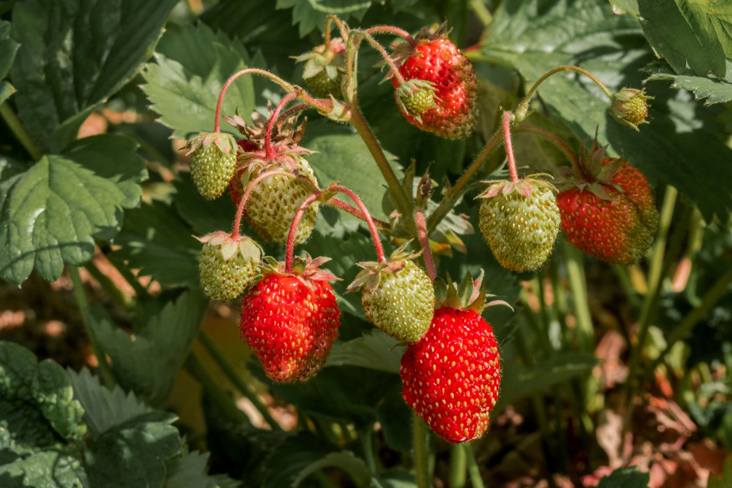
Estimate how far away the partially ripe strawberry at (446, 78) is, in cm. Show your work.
Opposite edges: (425, 27), (450, 139)
Real size ≈ 3.0 cm
Apparent size = √((450 − 425)² + (139 − 27)²) = 115 px
Focal length ≈ 2110 px
Distance = focal length × real size ÷ apparent size = 2110 × 3.0 ÷ 115 = 55.0 cm
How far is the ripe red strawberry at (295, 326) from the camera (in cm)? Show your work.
Opposite edges: (296, 257), (296, 382)
Real size ≈ 3.1 cm
Apparent size = 382 − 257 = 125 px
Distance = focal length × real size ÷ apparent size = 2110 × 3.1 ÷ 125 = 52.3 cm
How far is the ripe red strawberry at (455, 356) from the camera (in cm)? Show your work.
Opposite edges: (481, 269), (455, 443)
Real size ≈ 4.4 cm
Apparent size = √((481 − 455)² + (443 − 269)²) = 176 px
Distance = focal length × real size ÷ apparent size = 2110 × 4.4 ÷ 176 = 52.8 cm
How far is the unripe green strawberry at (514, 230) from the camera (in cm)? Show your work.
Opposite edges: (521, 177), (521, 272)
Real size ≈ 2.3 cm
Apparent size = 272 − 177 = 95 px
Distance = focal length × real size ÷ apparent size = 2110 × 2.3 ÷ 95 = 51.1 cm
